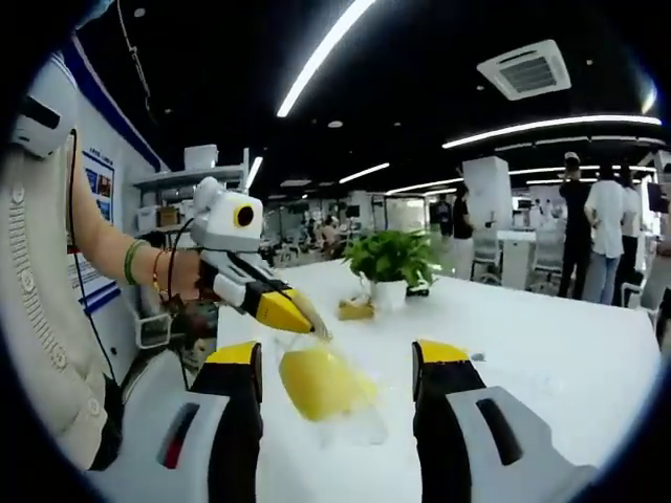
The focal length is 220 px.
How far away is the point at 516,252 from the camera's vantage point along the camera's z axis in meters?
2.293

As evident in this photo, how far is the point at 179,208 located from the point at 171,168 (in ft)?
7.997

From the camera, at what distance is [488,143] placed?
152.18 inches

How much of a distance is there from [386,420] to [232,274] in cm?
37.9

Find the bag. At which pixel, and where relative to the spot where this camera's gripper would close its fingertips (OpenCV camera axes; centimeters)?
(361,414), offset (3.6, 27.2, 21.4)

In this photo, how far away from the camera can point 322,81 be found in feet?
6.830

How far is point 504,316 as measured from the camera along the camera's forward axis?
59.5cm

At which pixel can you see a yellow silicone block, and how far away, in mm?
(320, 383), 159 mm

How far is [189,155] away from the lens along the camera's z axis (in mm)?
1997

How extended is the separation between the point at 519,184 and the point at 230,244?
6.922 m

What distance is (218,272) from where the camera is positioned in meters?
0.184

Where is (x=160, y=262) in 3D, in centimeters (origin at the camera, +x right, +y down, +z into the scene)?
(-23.7, 2.0, 22.8)

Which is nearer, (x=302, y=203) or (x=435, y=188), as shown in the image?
(x=435, y=188)

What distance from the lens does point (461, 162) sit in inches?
185.14

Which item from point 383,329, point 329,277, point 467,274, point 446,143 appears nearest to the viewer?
point 383,329

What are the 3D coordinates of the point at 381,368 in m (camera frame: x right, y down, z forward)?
(0.111, 0.306, 0.492)

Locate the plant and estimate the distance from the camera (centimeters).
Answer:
[390,257], 77.8 centimeters

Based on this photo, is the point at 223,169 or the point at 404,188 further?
the point at 404,188

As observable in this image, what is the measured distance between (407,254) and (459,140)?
154.95 inches

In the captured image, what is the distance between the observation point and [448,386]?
6.1 cm
